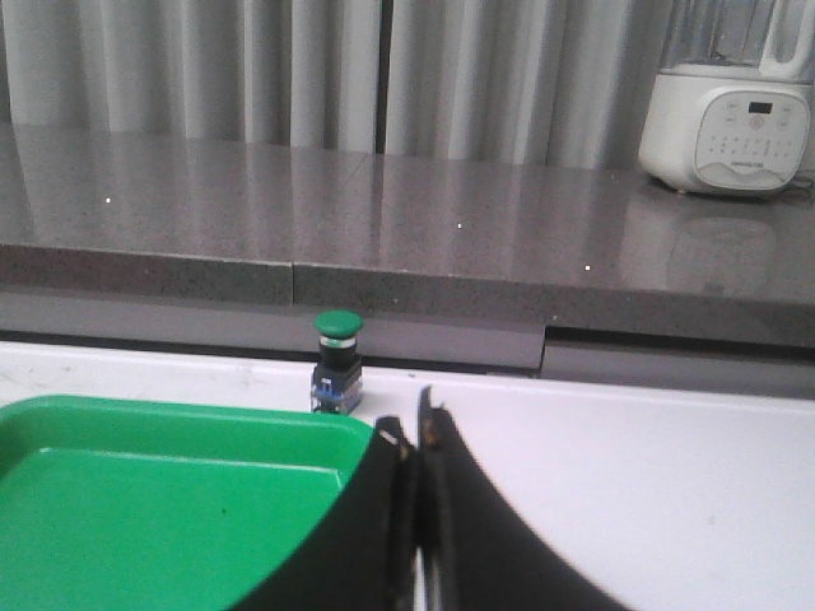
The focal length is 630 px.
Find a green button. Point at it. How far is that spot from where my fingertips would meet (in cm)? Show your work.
Where the fingertips would meet: at (419, 462), depth ≈ 11.7 cm
Green button: at (335, 323), depth ≈ 47.2 cm
Forward = object depth - fingertip depth = 47.2 - 11.7 = 35.5 cm
Right of the fingertips ≈ -5.4 cm
Down from the fingertips ≈ -0.7 cm
Total distance = √(forward² + right² + down²) = √(35.5² + (-5.4)² + (-0.7)²) = 35.9 cm
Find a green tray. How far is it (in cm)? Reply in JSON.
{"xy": [140, 505], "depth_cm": 38.2}
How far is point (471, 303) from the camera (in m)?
0.536
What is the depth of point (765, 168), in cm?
84.9
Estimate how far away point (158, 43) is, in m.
1.090
